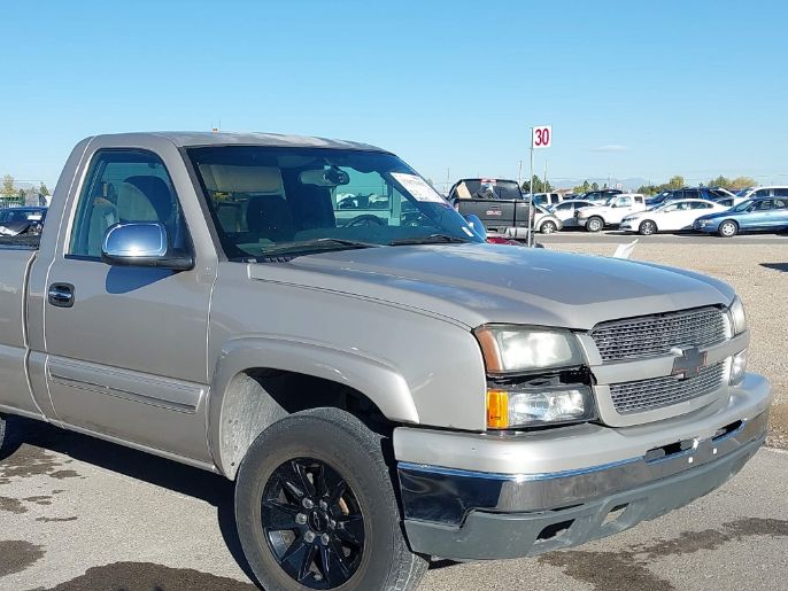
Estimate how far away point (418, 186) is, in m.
5.605
